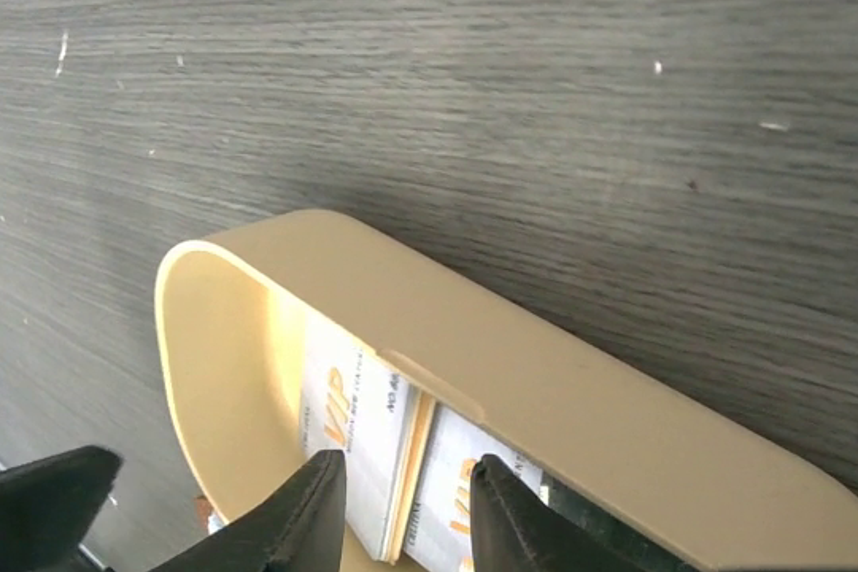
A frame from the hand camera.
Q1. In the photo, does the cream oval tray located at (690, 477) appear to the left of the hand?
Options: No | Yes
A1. No

